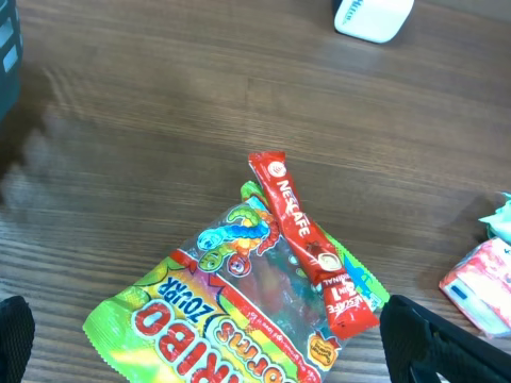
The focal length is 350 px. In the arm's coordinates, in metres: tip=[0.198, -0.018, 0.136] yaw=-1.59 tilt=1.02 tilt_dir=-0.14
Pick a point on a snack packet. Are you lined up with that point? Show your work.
Snack packet: pixel (493, 287)
Where the gripper would land if it went straight down: (166, 360)
Error right in the image: about 0.246 m
Error up in the image: about 0.056 m
Image right, in the arm's axes = (cos(yaw), sin(yaw)) = (cos(-1.59), sin(-1.59)) = (-0.019, -1.000)
Image up, in the arm's axes = (-sin(yaw), cos(yaw)) = (1.000, -0.019)
Move = error right * image right + error up * image up = 0.246 * (-0.019, -1.000) + 0.056 * (1.000, -0.019) = (0.051, -0.247) m
Goal = tip + move = (0.198, -0.018) + (0.051, -0.247) = (0.249, -0.265) m
Length of the move = sqrt(0.051^2 + (-0.247)^2) = 0.252 m
Lined up (within 0.02 m)? 0.252 >= 0.02, so no
